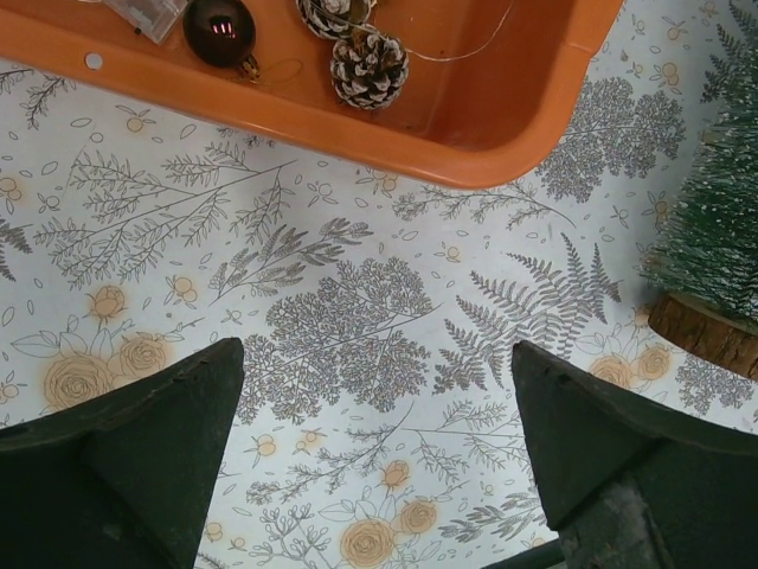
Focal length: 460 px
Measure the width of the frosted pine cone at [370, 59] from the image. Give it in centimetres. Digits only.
4
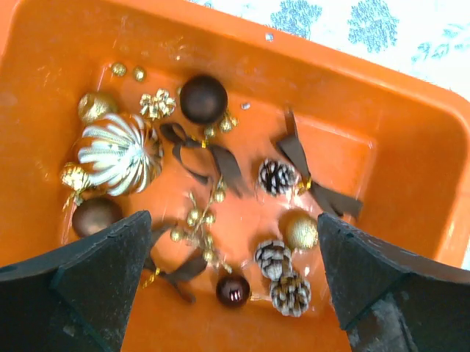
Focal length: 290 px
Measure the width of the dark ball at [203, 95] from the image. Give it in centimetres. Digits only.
4
